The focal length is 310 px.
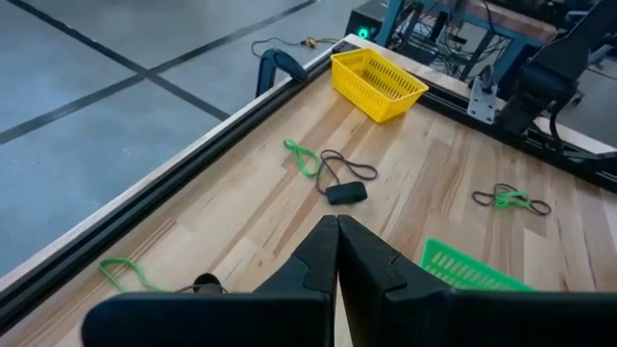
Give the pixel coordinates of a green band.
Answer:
(310,174)

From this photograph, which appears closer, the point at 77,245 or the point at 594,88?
the point at 77,245

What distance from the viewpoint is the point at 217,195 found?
1.218 feet

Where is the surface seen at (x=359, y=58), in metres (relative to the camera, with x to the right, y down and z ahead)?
(0.094, -0.229, 0.604)

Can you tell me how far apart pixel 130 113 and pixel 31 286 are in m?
1.680

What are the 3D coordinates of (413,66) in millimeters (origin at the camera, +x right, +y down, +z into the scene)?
(241, -257, 733)

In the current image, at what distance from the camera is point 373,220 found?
0.396 metres

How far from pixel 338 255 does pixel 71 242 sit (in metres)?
0.302

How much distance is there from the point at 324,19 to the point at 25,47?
2.449 m

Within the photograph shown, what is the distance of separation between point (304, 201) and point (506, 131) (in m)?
0.431

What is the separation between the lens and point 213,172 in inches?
15.47

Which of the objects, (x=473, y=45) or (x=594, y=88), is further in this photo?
(x=594, y=88)

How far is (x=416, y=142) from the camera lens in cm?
53.0

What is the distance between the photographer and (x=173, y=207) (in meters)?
0.346

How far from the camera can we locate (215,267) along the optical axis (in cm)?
31.2

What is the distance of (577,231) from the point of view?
1.507 ft

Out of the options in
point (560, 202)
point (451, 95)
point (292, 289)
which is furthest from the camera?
point (451, 95)

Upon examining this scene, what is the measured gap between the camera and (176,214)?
34.2cm
